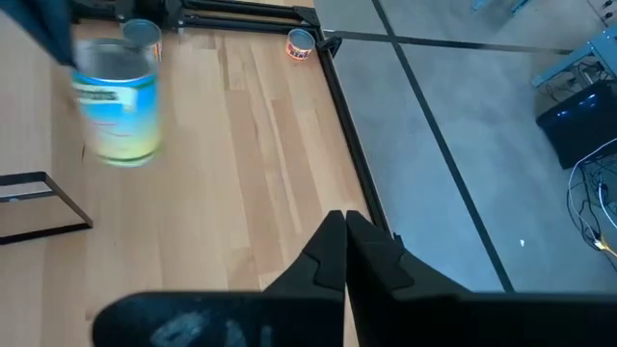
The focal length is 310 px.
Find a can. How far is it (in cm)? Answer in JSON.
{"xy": [117, 72], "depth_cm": 25.2}
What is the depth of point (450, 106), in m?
2.243
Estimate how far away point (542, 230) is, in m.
2.025
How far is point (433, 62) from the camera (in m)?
2.399
